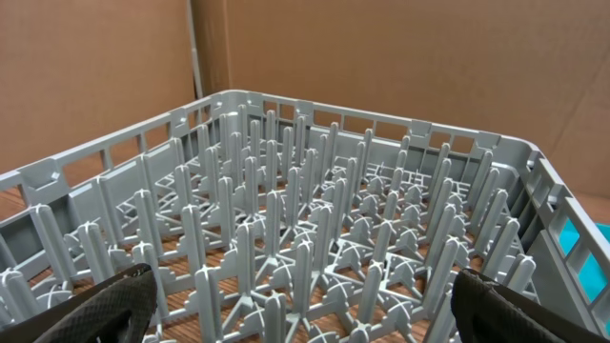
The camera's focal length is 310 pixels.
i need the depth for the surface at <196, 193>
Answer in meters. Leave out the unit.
0.414
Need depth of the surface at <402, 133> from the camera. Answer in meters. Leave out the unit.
0.514
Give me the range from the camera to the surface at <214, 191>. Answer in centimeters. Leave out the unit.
40.8
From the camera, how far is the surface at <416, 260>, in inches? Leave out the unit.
13.2
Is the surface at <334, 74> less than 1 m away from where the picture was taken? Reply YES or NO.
YES
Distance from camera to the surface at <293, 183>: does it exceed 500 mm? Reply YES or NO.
NO
